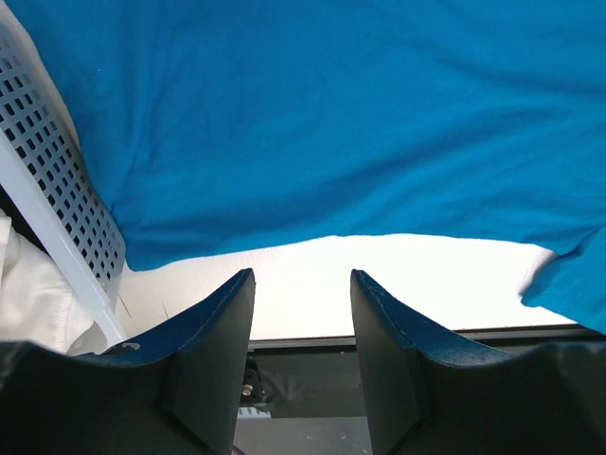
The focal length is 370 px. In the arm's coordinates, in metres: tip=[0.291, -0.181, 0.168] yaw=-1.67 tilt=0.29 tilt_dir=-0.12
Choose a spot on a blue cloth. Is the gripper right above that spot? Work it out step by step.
Blue cloth: pixel (242, 123)
Spot straight below the gripper: (301, 139)
Offset right in the picture ≈ -0.043 m
Offset up in the picture ≈ 0.012 m
Picture right, in the arm's axes = (cos(yaw), sin(yaw)) = (cos(-1.67), sin(-1.67)) = (-0.099, -0.995)
Picture up, in the arm's axes = (-sin(yaw), cos(yaw)) = (0.995, -0.099)
Move = offset right × picture right + offset up × picture up = -0.043 × (-0.099, -0.995) + 0.012 × (0.995, -0.099) = (0.016, 0.042) m
Target = tip + move = (0.291, -0.181) + (0.016, 0.042) = (0.307, -0.139) m
Distance to move = √(0.016² + 0.042²) = 0.045 m
Lined up (within 0.02 m)? 0.045 ≥ 0.02, so no
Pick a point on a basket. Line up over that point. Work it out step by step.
Basket: pixel (93, 244)
Spot straight below the gripper: (301, 139)
Offset right in the picture ≈ -0.150 m
Offset up in the picture ≈ -0.056 m
Picture right, in the arm's axes = (cos(yaw), sin(yaw)) = (cos(-1.67), sin(-1.67)) = (-0.099, -0.995)
Picture up, in the arm's axes = (-sin(yaw), cos(yaw)) = (0.995, -0.099)
Move = offset right × picture right + offset up × picture up = -0.150 × (-0.099, -0.995) + (-0.056) × (0.995, -0.099) = (-0.041, 0.155) m
Target = tip + move = (0.291, -0.181) + (-0.041, 0.155) = (0.250, -0.026) m
Distance to move = √((-0.041)² + 0.155²) = 0.160 m
Lined up to begin with (within 0.02 m)? 0.160 ≥ 0.02, so no
